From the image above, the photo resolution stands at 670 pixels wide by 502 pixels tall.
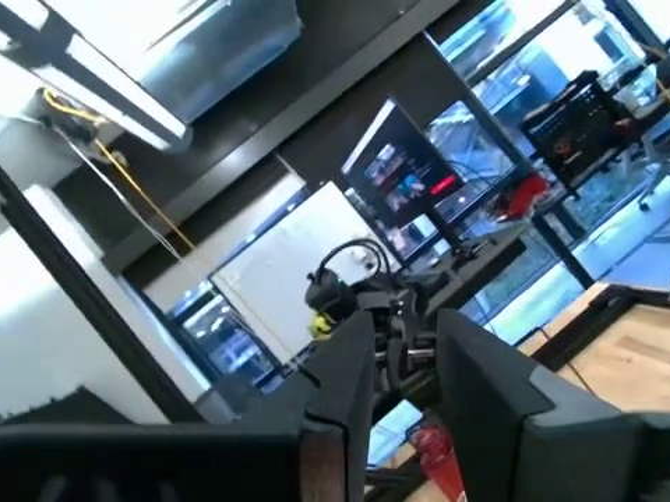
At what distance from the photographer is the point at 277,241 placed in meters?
3.502

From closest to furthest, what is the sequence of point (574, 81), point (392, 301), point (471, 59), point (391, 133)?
point (392, 301) → point (391, 133) → point (574, 81) → point (471, 59)

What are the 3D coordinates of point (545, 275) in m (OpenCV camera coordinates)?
(1.607, 0.187, 3.365)

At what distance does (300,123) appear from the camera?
11.834ft

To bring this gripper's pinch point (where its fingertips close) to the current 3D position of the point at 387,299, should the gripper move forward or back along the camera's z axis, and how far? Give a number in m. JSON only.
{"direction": "forward", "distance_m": 0.522}

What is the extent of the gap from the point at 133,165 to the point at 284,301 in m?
1.567

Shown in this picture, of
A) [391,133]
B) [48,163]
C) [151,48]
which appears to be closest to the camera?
[391,133]

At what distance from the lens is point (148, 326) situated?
3.417 meters

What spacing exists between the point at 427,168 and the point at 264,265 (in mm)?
2383

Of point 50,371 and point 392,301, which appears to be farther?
point 50,371

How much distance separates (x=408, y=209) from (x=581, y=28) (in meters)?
3.322

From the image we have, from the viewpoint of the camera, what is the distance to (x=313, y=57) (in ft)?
11.760

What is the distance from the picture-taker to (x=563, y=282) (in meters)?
3.239

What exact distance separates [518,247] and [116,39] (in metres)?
2.421

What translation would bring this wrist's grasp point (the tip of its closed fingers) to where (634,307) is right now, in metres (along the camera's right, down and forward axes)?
(0.496, 0.078, 0.633)

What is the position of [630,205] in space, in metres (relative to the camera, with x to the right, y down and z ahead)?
(2.317, -0.356, 3.401)

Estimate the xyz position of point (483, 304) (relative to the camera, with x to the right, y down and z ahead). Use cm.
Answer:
(113.0, 40.7, 337.3)

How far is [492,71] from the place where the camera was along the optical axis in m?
3.641

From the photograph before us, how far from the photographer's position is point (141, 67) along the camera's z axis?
2.685 metres

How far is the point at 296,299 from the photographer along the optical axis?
11.404 feet

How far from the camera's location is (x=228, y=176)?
3613 millimetres

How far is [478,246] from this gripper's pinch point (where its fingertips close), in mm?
1278

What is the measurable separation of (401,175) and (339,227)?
2060 mm

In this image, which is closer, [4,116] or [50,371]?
[4,116]

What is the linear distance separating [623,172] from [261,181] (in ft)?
9.354

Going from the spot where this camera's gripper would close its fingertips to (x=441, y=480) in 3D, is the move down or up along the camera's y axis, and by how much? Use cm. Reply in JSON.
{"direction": "down", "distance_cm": 22.3}

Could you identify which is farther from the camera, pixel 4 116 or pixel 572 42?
pixel 572 42
